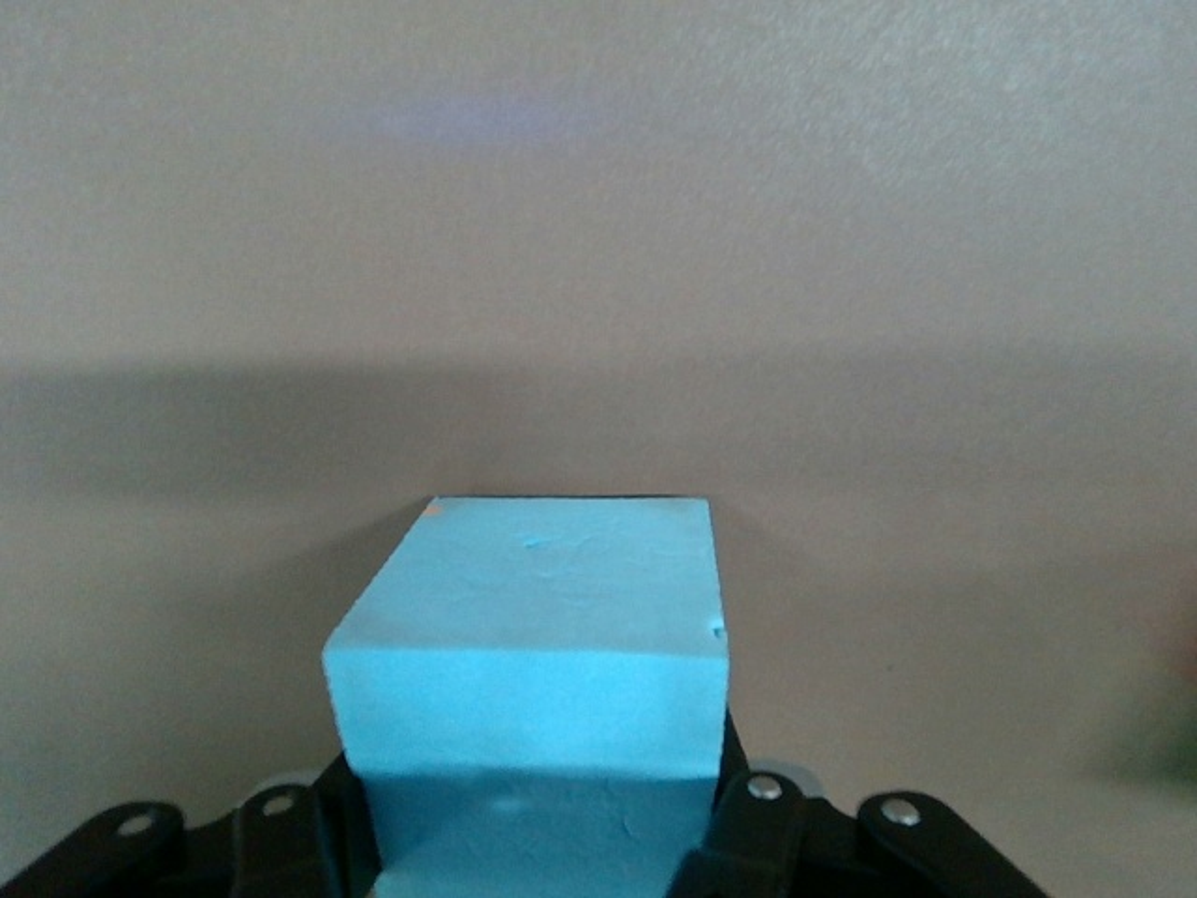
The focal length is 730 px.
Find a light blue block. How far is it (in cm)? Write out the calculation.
Position in the image: (526, 672)
Edge pixels: (331, 697), (726, 697)
Size in the image = 726 − 331 = 395 px
Actual size ≈ 5.8 cm
Distance from the camera = focal length × actual size ÷ size in the image = 730 × 5.8 ÷ 395 = 10.7 cm
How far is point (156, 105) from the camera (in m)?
0.140
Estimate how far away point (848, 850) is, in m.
0.105
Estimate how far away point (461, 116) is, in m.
0.142
